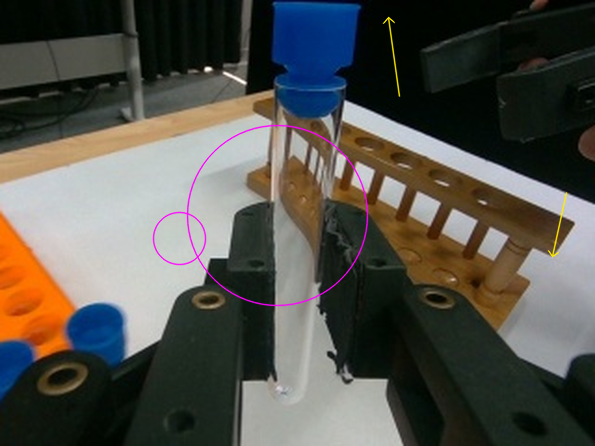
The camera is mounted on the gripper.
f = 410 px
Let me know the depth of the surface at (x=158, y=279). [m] 0.279 m
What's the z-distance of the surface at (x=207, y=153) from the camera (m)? 0.433 m
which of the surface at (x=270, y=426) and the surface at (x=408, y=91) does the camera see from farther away the surface at (x=408, y=91)
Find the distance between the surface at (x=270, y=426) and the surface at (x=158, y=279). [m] 0.127 m
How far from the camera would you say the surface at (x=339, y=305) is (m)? 0.085 m
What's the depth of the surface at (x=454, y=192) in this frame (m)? 0.264 m
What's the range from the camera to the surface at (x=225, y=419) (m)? 0.048 m
